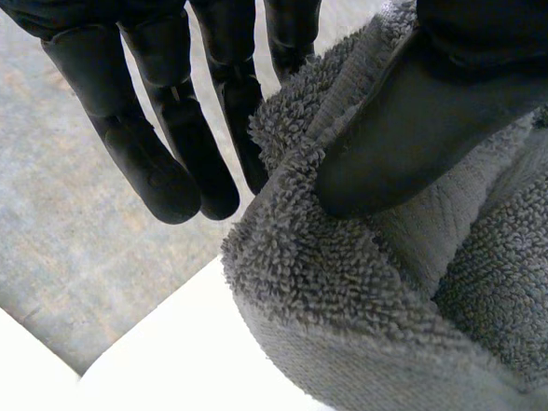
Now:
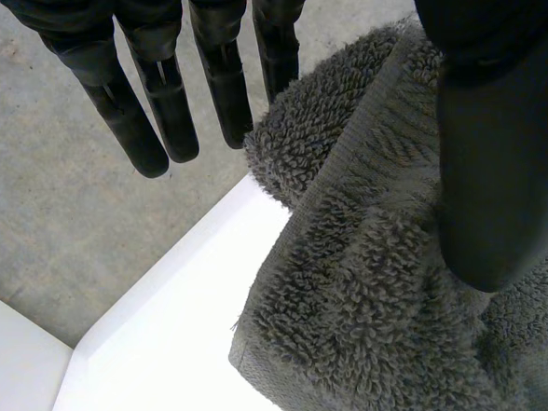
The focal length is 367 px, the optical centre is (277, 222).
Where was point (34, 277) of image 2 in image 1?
[51, 299]
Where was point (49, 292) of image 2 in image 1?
[64, 315]
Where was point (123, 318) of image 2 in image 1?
[135, 350]
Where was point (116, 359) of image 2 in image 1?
[125, 396]
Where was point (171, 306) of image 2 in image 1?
[187, 345]
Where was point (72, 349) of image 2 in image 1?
[80, 375]
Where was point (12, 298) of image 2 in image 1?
[27, 319]
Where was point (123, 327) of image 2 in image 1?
[135, 361]
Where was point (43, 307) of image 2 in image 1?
[56, 330]
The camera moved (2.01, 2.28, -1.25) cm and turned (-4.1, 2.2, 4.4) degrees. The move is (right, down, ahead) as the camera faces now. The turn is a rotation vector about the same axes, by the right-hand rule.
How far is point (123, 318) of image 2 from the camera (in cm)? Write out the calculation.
In image 1: (135, 350)
Lens distortion: small
Without the rotation = (135, 350) rotated by (4.1, -2.2, -4.4) degrees = (131, 334)
Shift in y = 334 − 318 = 16 px
Pixels from centre = 334 − 222 = 112 px
Depth = (focal length × move down − pixels from centre × move ahead) ÷ shift = (367 × 2.28 − 112 × (-1.25)) ÷ 16 = (836.76 − (-140)) ÷ 16 = 976.76 ÷ 16 = 61.0 cm
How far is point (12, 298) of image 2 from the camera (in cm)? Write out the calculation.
In image 1: (27, 319)
Lens distortion: small
Without the rotation = (27, 319) rotated by (4.1, -2.2, -4.4) degrees = (18, 313)
Shift in y = 313 − 298 = 15 px
Pixels from centre = 313 − 222 = 91 px
Depth = (focal length × move down − pixels from centre × move ahead) ÷ shift = (367 × 2.28 − 91 × (-1.25)) ÷ 15 = (836.76 − (-113.75)) ÷ 15 = 950.51 ÷ 15 = 63.4 cm
